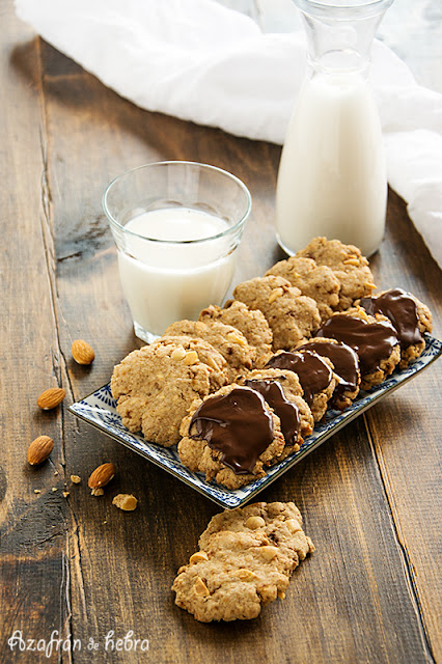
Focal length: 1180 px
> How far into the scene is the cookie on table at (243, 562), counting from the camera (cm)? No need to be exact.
56 centimetres.
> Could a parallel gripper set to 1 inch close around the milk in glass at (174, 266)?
Nope.
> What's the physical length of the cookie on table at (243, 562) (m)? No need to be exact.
0.07 metres.
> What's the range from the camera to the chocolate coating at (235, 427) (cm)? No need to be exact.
58 centimetres.
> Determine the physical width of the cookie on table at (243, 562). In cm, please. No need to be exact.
5 centimetres.
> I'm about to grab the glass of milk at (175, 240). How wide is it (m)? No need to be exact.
0.08 metres.
